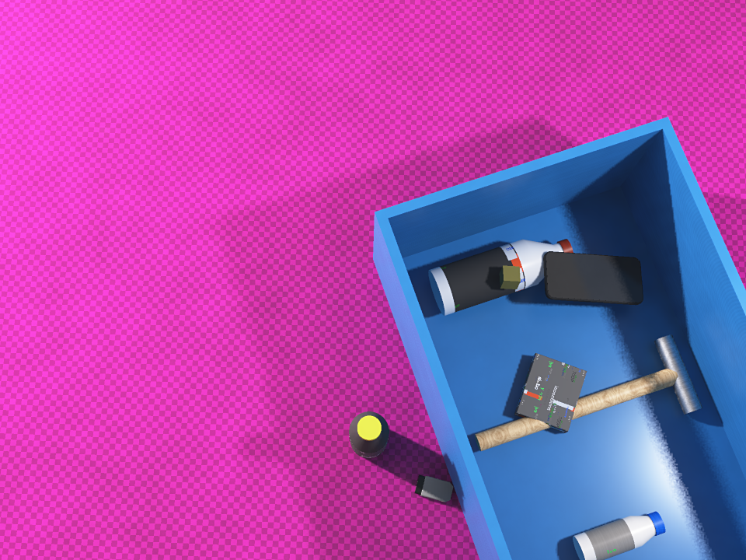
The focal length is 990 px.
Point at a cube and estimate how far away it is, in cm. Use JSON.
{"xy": [510, 277], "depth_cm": 135.1}
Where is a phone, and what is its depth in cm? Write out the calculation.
Location: (593, 278)
Edge pixels: (543, 275), (641, 281)
Apparent size = sqrt((641 - 543)**2 + (281 - 275)**2) = 98 px
True size ~ 14.5 cm
Distance = focal length * true size / apparent size = 990 * 14.5 / 98 = 146.5 cm
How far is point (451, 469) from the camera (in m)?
1.33
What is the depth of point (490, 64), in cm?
153.5
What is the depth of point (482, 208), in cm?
134.2
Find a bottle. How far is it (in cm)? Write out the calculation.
Location: (618, 537)
Edge pixels: (576, 552), (662, 521)
Apparent size = sqrt((662 - 576)**2 + (552 - 521)**2) = 91 px
True size ~ 12.2 cm
Distance = focal length * true size / apparent size = 990 * 12.2 / 91 = 132.7 cm
